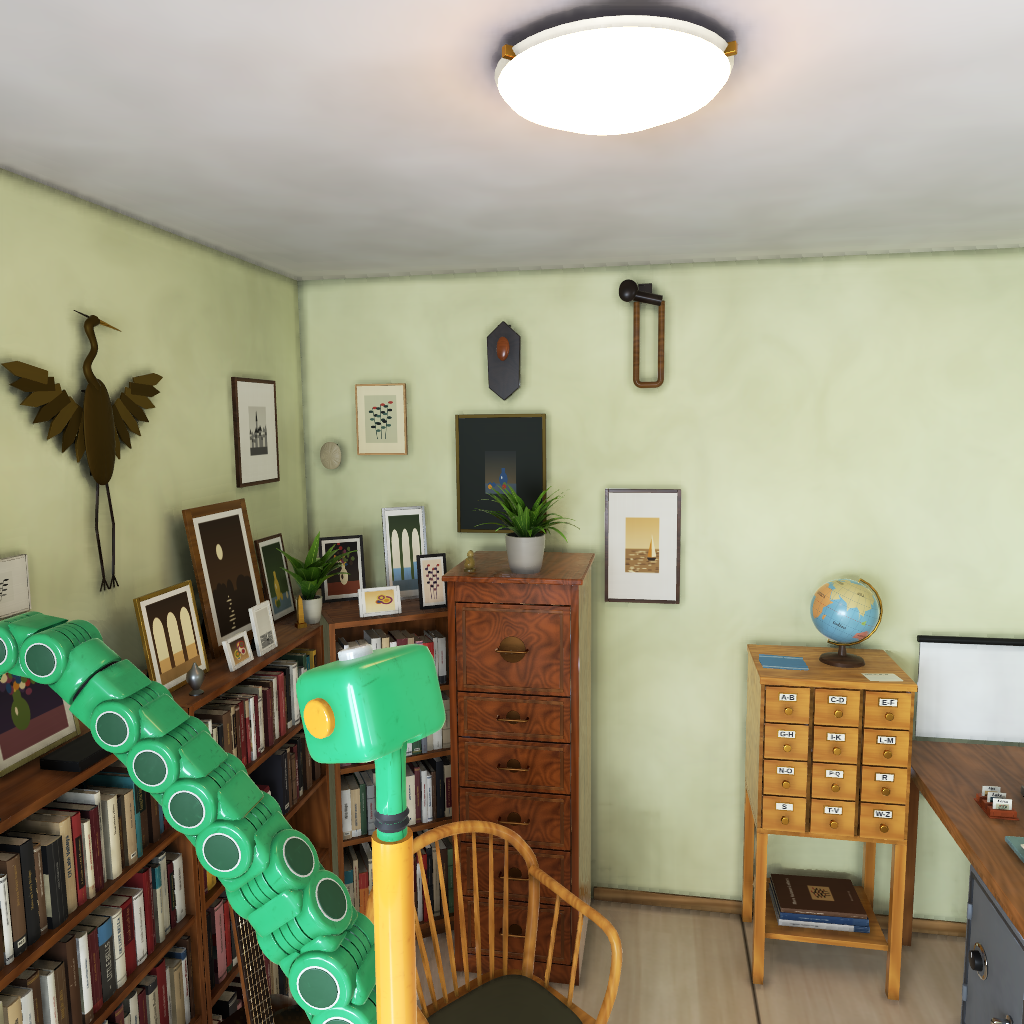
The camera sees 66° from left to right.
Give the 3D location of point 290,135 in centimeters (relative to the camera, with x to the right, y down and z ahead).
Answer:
(-43.4, -73.8, 153.4)

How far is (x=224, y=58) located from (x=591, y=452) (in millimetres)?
1981

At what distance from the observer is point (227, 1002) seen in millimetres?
2140

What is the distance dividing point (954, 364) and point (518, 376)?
1531 millimetres

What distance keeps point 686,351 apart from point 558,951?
216.5cm

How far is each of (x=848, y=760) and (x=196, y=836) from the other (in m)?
2.100

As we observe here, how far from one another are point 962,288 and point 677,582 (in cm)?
141.0

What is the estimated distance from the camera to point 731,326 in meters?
2.834

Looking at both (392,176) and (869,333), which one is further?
(869,333)

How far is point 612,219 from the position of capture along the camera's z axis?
220.8 centimetres

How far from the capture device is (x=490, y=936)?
215.4 centimetres

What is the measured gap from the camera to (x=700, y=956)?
2839 millimetres

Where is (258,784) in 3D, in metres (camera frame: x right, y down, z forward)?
(-0.788, 0.847, 2.431)

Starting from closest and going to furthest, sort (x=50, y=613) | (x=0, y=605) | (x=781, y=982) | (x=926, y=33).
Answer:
(x=926, y=33) < (x=0, y=605) < (x=50, y=613) < (x=781, y=982)

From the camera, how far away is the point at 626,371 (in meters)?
2.920

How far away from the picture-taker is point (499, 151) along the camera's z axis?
1638 millimetres

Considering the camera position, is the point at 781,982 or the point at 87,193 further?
the point at 781,982

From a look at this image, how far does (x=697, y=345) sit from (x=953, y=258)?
890 millimetres

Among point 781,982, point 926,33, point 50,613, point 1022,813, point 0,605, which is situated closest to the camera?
point 926,33

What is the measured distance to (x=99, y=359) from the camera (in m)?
2.016

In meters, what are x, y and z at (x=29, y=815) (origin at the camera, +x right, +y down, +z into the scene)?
(-0.878, 0.553, 1.425)

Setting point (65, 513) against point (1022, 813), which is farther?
point (1022, 813)

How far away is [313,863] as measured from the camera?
1.212 meters
